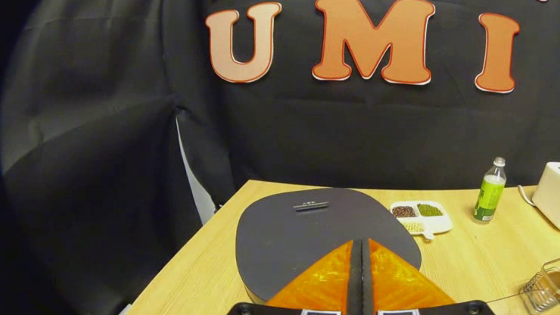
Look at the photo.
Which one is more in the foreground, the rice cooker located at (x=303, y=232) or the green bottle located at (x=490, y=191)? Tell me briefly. The rice cooker is closer to the camera.
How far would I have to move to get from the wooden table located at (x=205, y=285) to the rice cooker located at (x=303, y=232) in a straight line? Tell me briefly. Roughly 327mm.
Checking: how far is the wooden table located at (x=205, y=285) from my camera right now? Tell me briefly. The camera is 443mm from the wooden table located at (x=205, y=285).
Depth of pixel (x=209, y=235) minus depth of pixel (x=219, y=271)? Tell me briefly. It's 140mm farther away.
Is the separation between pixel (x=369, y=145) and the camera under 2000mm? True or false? true
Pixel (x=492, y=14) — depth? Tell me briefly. 408mm.
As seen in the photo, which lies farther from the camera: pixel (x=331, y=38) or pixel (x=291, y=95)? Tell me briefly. Pixel (x=291, y=95) is the more distant one.
